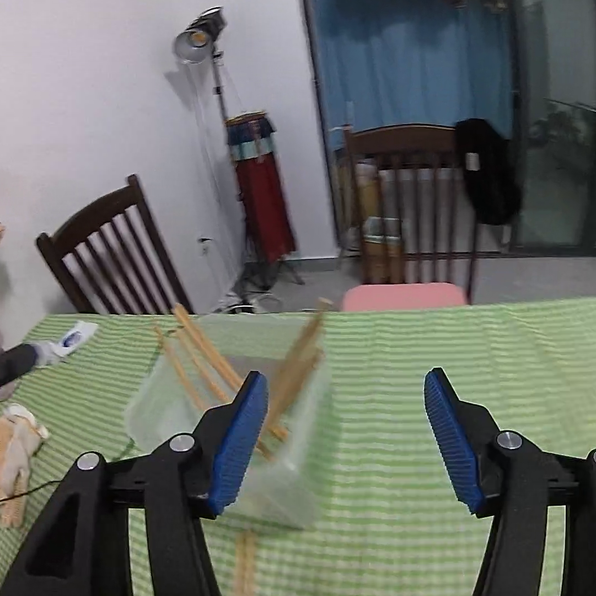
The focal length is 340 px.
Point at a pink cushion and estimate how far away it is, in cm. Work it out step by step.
Position in the image: (366, 298)
Opposite edges: (343, 298), (464, 294)
Size in the image = √((464 − 343)² + (298 − 294)²) = 121 px
Real size ≈ 36.2 cm
Distance = focal length × real size ÷ size in the image = 340 × 36.2 ÷ 121 = 101.7 cm
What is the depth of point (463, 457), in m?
0.076
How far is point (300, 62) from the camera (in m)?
1.389
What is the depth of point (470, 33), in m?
2.053
